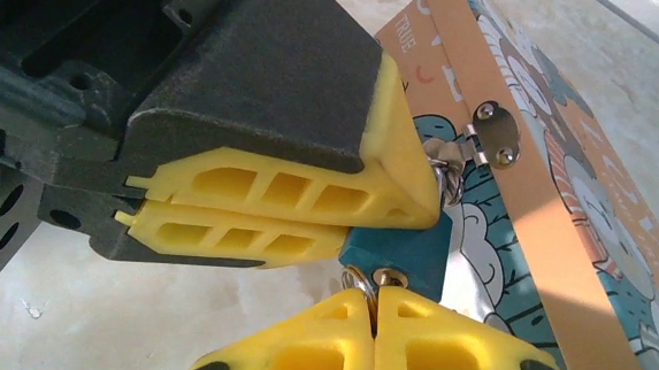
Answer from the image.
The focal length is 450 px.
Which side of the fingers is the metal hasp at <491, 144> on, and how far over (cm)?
right by 3.3

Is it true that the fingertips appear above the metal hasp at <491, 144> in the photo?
no

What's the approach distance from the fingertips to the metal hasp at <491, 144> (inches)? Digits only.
1.7

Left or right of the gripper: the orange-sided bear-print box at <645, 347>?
right

